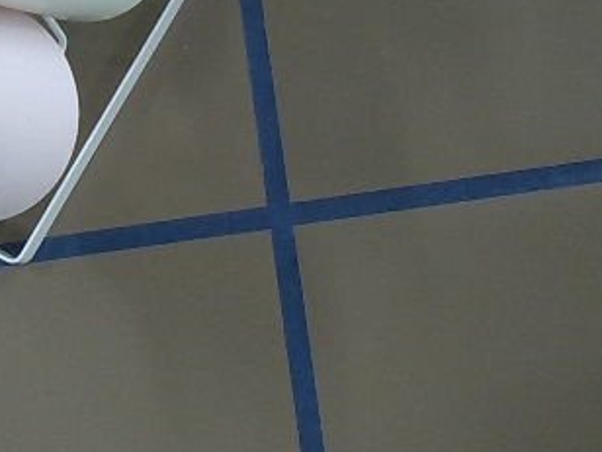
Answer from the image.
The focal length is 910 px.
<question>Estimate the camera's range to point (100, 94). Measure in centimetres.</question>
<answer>38.9 cm.</answer>
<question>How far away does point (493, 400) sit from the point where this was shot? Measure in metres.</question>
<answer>0.382 m.</answer>
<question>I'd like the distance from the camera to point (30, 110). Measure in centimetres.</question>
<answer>27.3 cm.</answer>
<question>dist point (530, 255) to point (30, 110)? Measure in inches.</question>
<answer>8.5 in.</answer>
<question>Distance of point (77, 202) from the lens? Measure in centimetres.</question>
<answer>38.6 cm.</answer>
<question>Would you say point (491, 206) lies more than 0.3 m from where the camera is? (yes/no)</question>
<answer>Yes.</answer>
